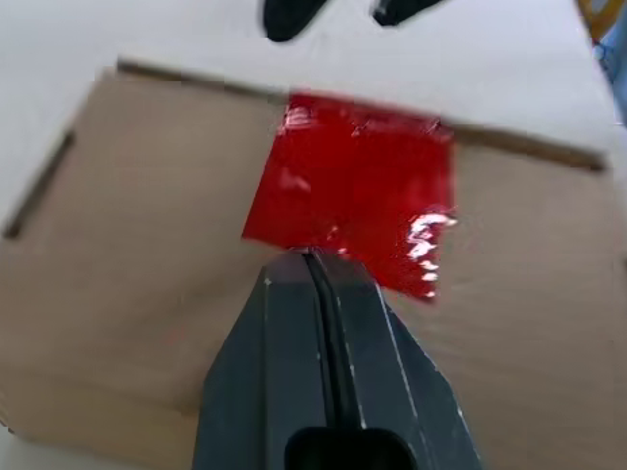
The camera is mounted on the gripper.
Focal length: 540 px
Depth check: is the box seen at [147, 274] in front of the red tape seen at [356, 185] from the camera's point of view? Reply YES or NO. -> YES
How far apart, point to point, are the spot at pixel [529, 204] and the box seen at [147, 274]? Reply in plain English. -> The spot at pixel [529, 204] and the box seen at [147, 274] sit about 3.4 inches from each other.
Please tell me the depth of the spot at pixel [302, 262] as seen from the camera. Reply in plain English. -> In camera coordinates, the spot at pixel [302, 262] has a depth of 3.2 inches.
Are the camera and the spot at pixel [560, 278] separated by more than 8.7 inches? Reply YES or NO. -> NO
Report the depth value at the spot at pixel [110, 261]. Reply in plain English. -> The photo places the spot at pixel [110, 261] at a depth of 4.1 inches.
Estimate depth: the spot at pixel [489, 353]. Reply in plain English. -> The camera sees the spot at pixel [489, 353] at a depth of 3.9 inches.
